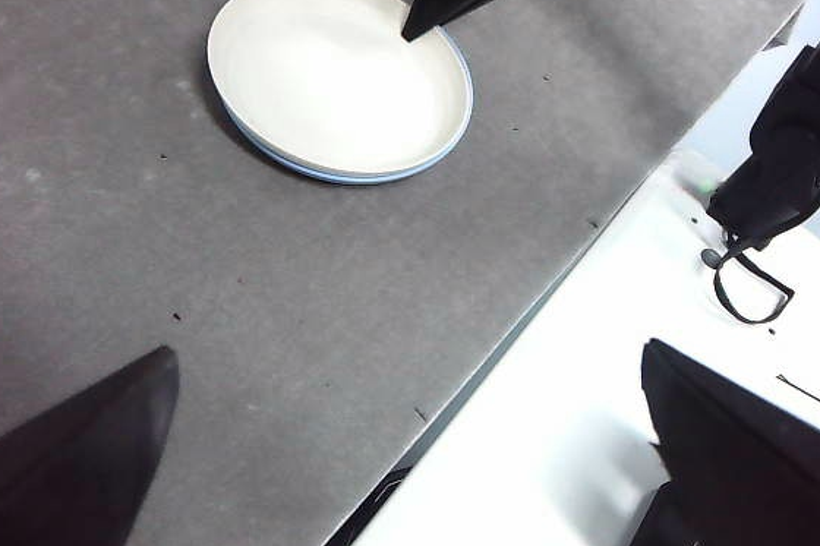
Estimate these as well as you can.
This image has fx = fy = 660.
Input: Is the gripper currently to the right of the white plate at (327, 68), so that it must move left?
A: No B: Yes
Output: B
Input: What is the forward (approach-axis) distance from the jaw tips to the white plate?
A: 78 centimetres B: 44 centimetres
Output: B
